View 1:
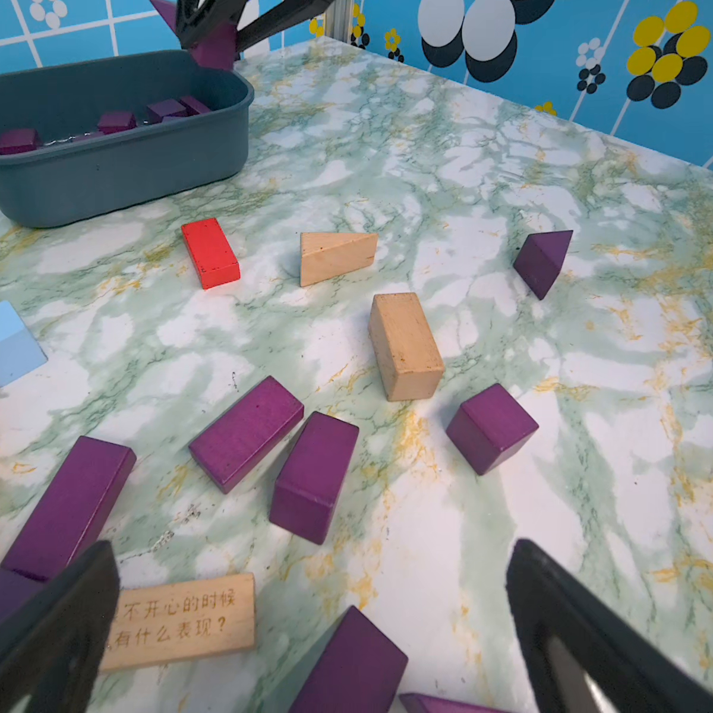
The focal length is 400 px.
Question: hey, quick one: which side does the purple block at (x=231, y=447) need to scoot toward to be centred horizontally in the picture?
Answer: Right.

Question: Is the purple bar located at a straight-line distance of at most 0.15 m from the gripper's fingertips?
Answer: Yes.

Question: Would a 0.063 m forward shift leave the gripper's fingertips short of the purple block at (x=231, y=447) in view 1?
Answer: Yes.

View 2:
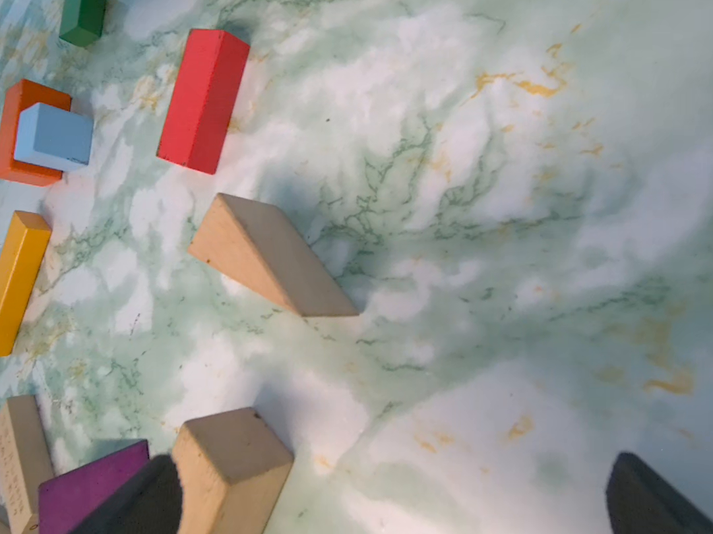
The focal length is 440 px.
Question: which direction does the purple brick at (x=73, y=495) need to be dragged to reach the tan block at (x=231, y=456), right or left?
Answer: Right.

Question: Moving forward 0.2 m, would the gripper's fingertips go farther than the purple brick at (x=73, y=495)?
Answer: Yes.

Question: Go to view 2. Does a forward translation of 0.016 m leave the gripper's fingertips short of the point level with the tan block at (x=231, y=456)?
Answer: Yes.

